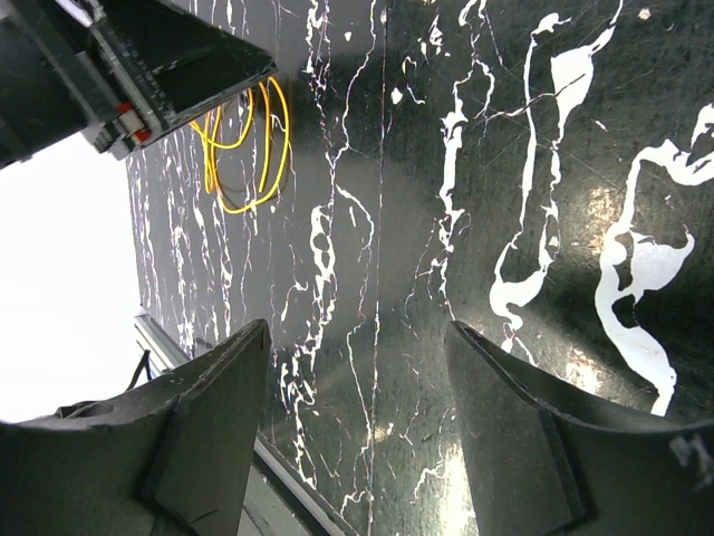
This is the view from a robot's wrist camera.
> I need to know if the point at 315,476 is closer than 60cm to the camera. Write 1 for yes and 0 for no.
1
> I need to know if the point at 671,22 is closer than 20cm to the camera. Write 1 for yes and 0 for no.
1
> I need to know if the point at 233,201 is closer than 28cm to the camera. Write 1 for yes and 0 for no.
0
